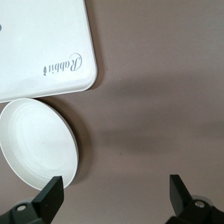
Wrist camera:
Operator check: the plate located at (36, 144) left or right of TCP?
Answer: Pretty sure it's left.
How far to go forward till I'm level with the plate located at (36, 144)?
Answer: Estimated 21.9 centimetres.
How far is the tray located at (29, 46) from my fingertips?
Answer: About 28.7 centimetres from the tray located at (29, 46).
